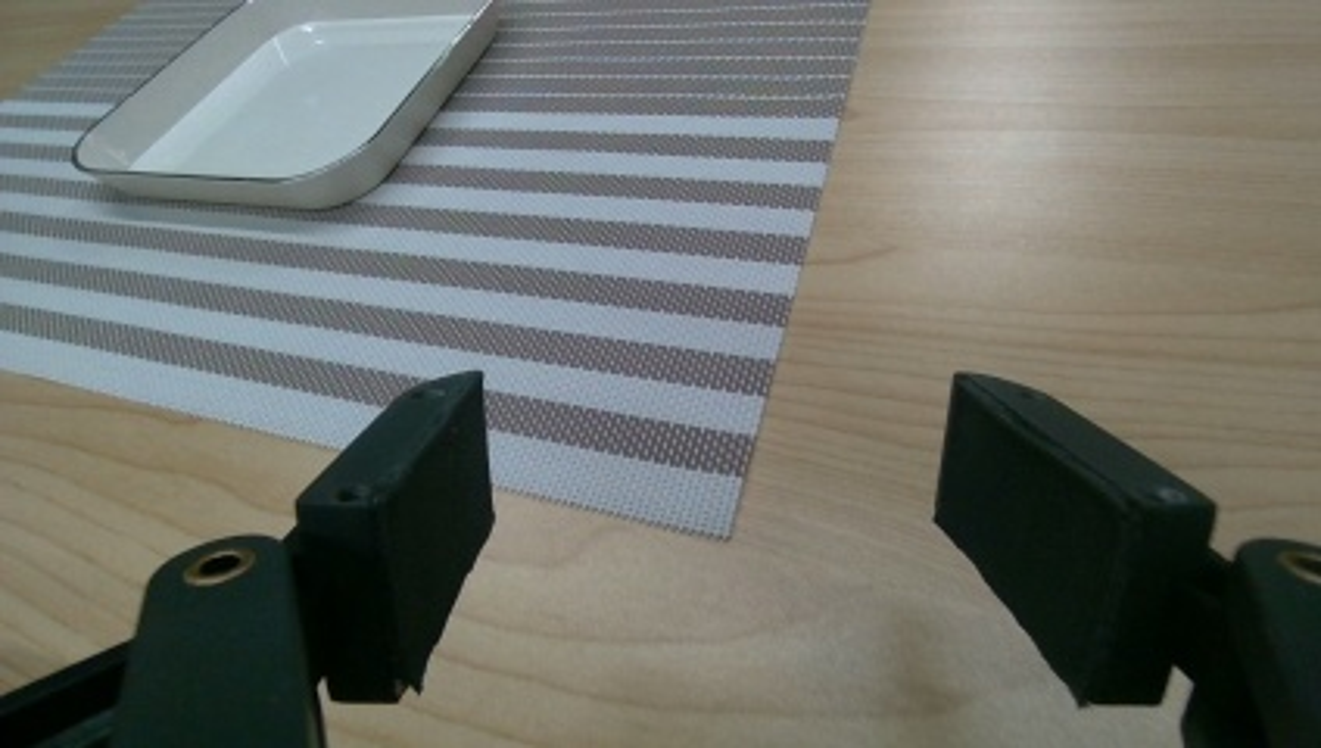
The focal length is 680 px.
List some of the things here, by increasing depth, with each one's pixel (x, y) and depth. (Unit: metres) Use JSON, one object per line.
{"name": "striped placemat", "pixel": [609, 219], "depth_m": 0.217}
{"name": "white enamel tray", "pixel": [300, 104], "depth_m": 0.304}

